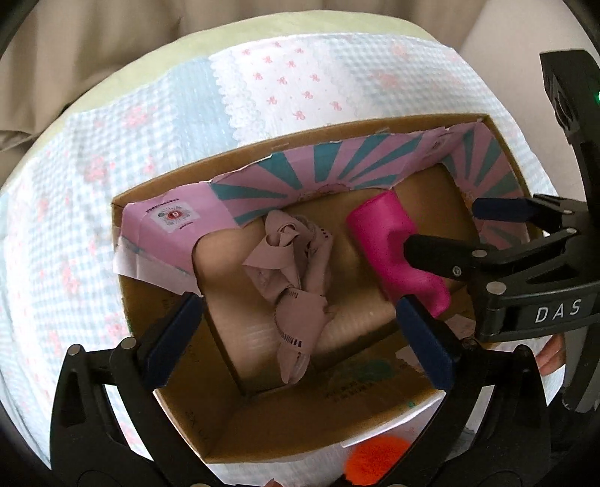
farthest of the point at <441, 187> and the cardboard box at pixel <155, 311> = point at <441, 187>
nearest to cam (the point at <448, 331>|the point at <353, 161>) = point at <448, 331>
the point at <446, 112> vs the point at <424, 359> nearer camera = point at <424, 359>
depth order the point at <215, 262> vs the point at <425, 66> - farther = point at <425, 66>
